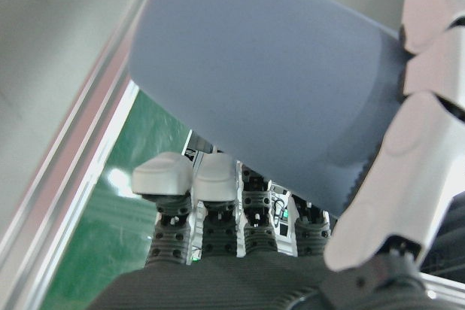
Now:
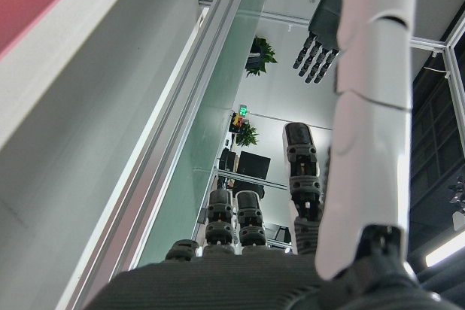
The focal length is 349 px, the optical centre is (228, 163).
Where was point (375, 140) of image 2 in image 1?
moved
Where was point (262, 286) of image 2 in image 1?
on the gripper
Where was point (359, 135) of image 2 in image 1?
moved
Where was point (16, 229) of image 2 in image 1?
[6, 110]
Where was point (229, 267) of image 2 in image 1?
on the gripper
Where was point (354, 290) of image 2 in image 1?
on the gripper
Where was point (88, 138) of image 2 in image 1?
[83, 28]
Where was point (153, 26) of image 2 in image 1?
out of view
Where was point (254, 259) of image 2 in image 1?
on the gripper
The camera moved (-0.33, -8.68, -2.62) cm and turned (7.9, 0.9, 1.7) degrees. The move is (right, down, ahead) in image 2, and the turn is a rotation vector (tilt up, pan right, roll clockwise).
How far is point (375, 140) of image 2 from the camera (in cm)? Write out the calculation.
Same point in image 1: it moved, so can't triangulate
Estimated depth ≈ 7.8 cm
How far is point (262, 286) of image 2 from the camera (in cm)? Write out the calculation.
Same point in image 1: it moves with the camera, so can't triangulate
Estimated depth ≈ 7.9 cm
